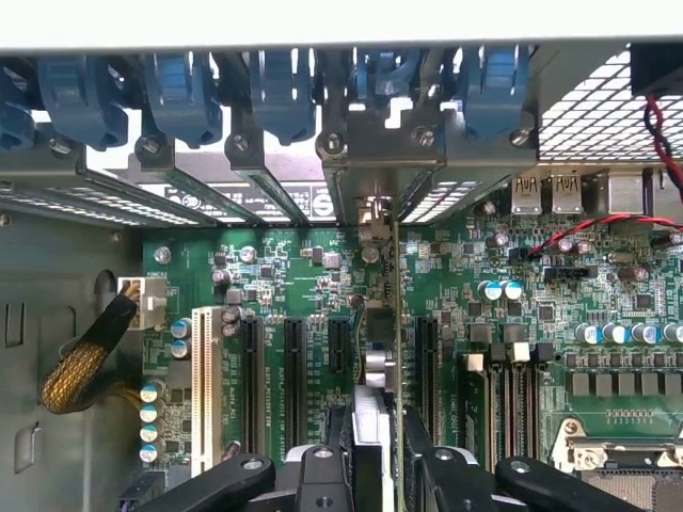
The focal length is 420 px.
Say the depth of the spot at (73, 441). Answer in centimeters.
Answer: 16.3 centimeters
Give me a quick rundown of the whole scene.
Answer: We're looking into an open metal computer chassis with a green circuit board, expansion slots and a bundled power cable on the left. Blue plastic clips run along the top by the slot covers. A black gripper reaches in from the bottom, around a card standing upright in the middle.
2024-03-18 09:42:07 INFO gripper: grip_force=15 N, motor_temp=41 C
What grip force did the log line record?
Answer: The logged grip force was 15 N.
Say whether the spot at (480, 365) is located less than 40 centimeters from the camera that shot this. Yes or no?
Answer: yes
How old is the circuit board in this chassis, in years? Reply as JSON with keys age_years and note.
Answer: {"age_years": null, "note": "can't tell the board's age from a photo"}
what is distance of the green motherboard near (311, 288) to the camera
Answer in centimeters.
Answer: 20.2 centimeters
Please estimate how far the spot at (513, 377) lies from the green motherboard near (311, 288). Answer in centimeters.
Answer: 10.3 centimeters
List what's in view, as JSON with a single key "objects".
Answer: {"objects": ["metal chassis", "green circuit board", "blue plastic clips", "expansion slots", "upright card", "braided cable bundle", "white power connector", "red and black wires", "capacitors", "USB ports", "metal socket frame", "black gripper fingers"]}
